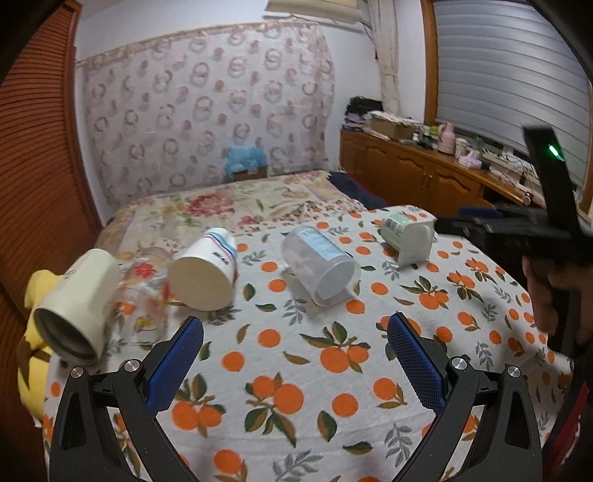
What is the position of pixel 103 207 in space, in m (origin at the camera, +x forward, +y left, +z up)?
(1.559, 1.822, 0.421)

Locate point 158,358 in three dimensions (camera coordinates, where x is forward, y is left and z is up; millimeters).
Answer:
(70, 53, -41)

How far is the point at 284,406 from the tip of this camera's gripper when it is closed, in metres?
0.090

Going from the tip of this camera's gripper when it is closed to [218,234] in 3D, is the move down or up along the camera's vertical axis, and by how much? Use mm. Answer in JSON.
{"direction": "up", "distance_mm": 55}

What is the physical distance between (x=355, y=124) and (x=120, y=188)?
227.1 cm

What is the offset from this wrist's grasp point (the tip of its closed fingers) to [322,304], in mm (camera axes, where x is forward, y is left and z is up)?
(99, -27, -19)

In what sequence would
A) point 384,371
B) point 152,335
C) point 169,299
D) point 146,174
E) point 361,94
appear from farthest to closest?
point 361,94, point 146,174, point 169,299, point 152,335, point 384,371

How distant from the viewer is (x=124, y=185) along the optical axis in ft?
5.145

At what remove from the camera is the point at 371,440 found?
0.398 feet

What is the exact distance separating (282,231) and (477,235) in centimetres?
27.5

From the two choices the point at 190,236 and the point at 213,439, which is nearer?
the point at 213,439

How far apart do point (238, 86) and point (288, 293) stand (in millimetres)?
1982

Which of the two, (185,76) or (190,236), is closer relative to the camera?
(190,236)

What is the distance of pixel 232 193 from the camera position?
1194mm

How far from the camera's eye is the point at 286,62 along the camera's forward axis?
149.0 centimetres

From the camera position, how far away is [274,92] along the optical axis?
164.3 cm

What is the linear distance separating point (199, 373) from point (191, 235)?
0.787 metres

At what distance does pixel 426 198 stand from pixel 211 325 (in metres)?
1.529

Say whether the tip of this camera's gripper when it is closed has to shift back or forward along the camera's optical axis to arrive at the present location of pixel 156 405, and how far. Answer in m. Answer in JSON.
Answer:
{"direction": "back", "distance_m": 0.076}

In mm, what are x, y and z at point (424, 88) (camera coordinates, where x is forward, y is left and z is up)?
(1332, -1092, 1393)

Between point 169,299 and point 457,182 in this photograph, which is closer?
point 169,299

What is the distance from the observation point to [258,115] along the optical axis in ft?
5.694

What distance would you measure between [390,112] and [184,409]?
2303mm

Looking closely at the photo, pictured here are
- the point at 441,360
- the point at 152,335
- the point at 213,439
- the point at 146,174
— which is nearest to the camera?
the point at 441,360

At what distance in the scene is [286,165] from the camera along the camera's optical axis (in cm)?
204.3

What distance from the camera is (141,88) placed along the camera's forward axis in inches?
46.44

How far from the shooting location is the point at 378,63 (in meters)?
1.503
